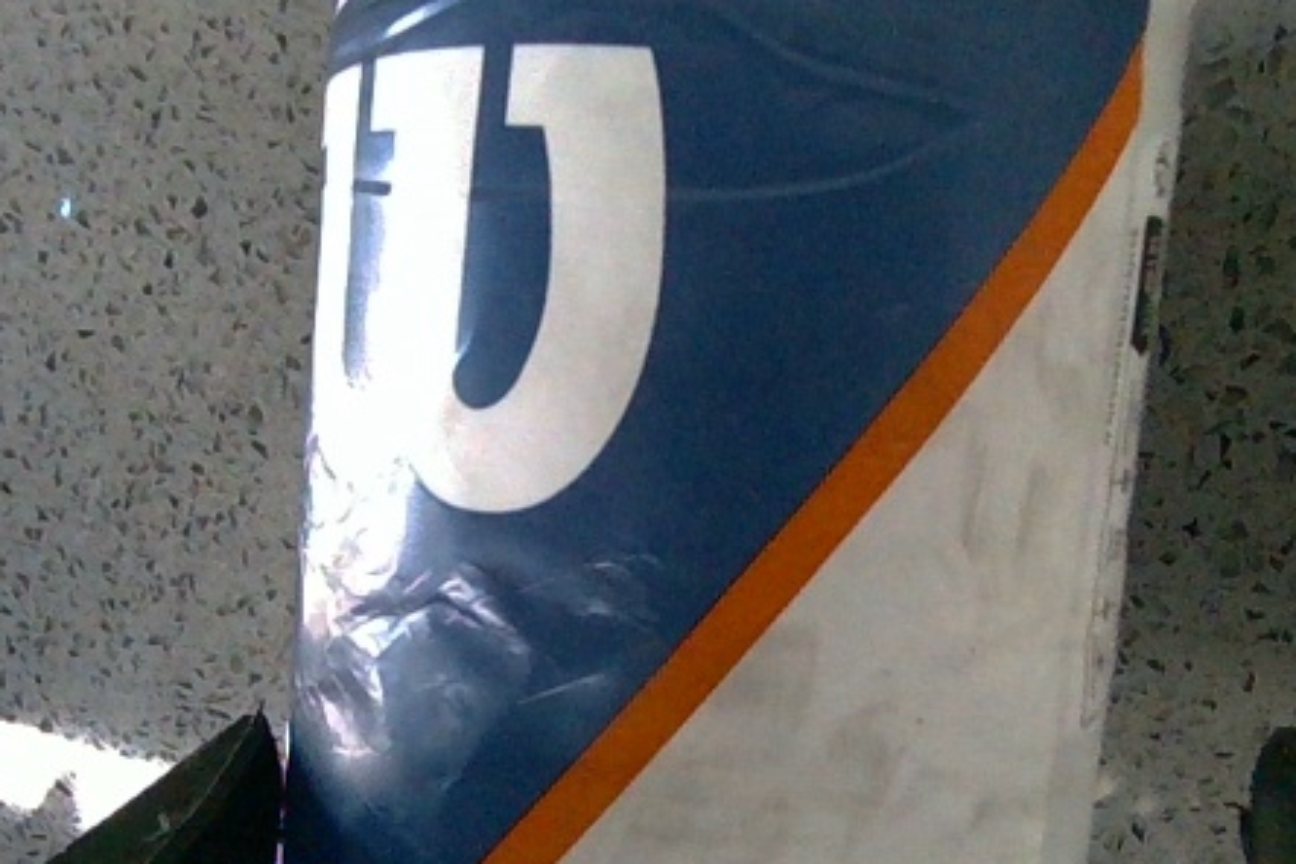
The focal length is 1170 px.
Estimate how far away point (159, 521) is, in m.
0.173
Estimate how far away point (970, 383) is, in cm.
7.4
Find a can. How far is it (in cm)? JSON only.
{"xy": [737, 453], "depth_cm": 7.3}
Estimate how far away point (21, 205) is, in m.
0.174
